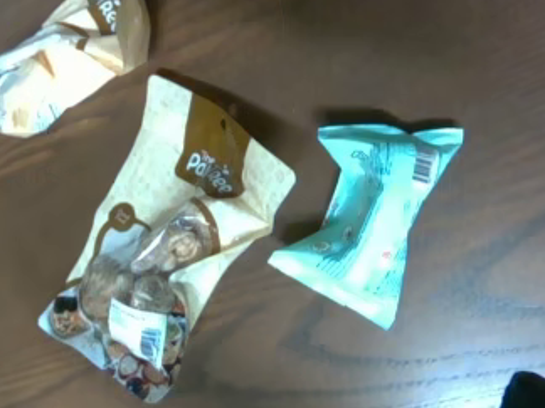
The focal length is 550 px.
Distance from camera to the crumpled packet at x=58, y=51: does it exceed 20 cm? Answer: Yes.
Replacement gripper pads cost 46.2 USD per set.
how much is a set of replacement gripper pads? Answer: 46.2 USD per set
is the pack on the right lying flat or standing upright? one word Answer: Flat
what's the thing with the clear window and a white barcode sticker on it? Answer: It's a printed pouch with round brown items visible through its window.
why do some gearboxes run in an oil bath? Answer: The oil lubricates the gear teeth and carries away heat, which cuts wear.
Is the teal packet at x=369, y=217 nearer than 19 cm to the camera or not? Answer: No.
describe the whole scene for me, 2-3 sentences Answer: Several packages are lying on a dark brown wood-grain surface. A cream and brown pouch is left of center with a teal packet to its right, and another cream and brown package is cut off at the top left. A bit of something black shows at the bottom right corner.
